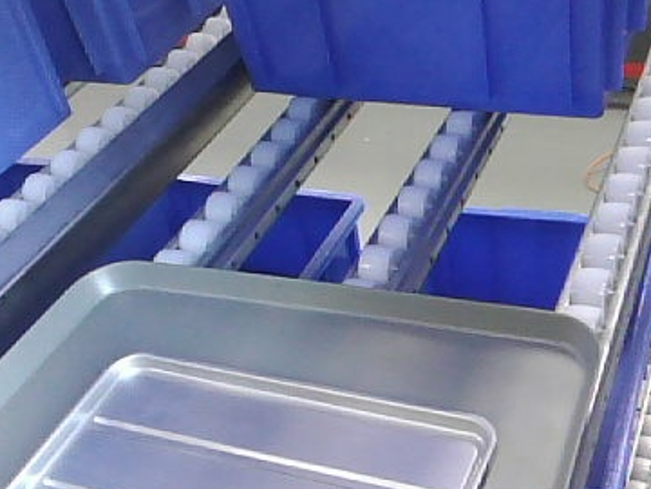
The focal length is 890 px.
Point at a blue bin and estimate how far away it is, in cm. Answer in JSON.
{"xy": [465, 6], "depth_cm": 66.5}
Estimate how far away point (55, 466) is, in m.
0.469
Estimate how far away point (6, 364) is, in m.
0.515
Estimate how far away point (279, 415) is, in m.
0.484
